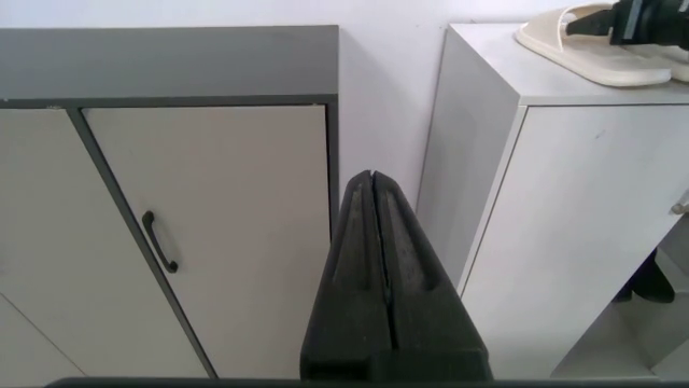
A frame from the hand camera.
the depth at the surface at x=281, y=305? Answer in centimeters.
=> It's 46.8cm away.
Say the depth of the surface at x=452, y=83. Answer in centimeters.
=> Maybe 42.9cm.
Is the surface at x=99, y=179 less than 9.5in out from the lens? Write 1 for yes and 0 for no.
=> 0
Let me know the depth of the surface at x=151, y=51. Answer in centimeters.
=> The surface at x=151, y=51 sits about 37.7cm away.
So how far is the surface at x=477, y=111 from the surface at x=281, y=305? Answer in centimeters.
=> Approximately 33.8cm.
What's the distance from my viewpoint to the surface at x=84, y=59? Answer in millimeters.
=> It's about 356mm away.
